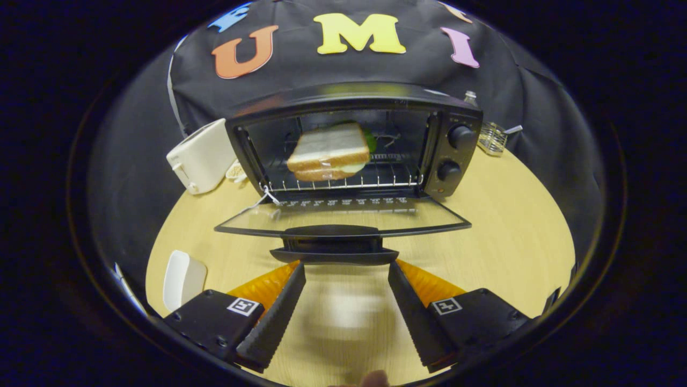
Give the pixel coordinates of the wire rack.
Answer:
[343,183]

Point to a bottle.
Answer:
(470, 98)

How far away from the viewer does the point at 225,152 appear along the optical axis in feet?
1.32

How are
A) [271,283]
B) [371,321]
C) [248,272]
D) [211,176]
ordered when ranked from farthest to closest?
1. [211,176]
2. [248,272]
3. [371,321]
4. [271,283]

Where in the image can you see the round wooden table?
(510,236)

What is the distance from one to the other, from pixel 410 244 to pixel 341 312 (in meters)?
0.14

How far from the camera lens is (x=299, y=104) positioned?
0.489 feet

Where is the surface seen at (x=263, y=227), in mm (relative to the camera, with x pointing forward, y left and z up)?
(263, 143, -62)

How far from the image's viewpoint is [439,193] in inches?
9.80

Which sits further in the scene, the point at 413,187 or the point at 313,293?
the point at 413,187

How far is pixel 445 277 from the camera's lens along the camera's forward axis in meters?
0.18

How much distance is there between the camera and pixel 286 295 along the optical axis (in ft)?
0.30

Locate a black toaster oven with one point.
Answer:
(456, 156)

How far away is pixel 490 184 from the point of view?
0.31m

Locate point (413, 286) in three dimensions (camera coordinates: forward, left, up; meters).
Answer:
(0.096, -0.044, -0.071)

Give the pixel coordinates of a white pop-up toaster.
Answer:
[201,156]

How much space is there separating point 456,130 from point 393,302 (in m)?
0.25

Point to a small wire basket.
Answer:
[491, 138]

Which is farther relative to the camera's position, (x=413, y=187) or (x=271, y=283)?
(x=413, y=187)

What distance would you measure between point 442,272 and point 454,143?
19.2cm

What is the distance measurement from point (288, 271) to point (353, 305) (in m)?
0.11

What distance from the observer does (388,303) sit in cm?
16.4

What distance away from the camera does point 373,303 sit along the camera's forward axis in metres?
0.17
